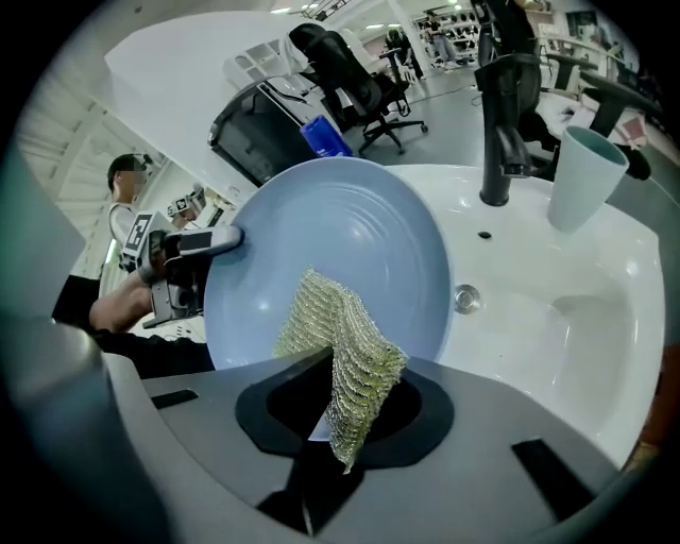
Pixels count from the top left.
depth from camera for the point at <211, 168>
No need to be exact. Use a full sentence. Answer: Relative to the camera, the point at <211, 168> sits at a depth of 96 centimeters.
What is the distance between the camera and the point at <221, 169>? No need to be exact. Use a full sentence. Answer: The camera is separated from the point at <221, 169> by 102 centimeters.
Which one is closer up, the point at <224, 306> or the point at <210, 183>? Use a full sentence. Answer: For the point at <224, 306> versus the point at <210, 183>, closer to the camera is the point at <224, 306>.
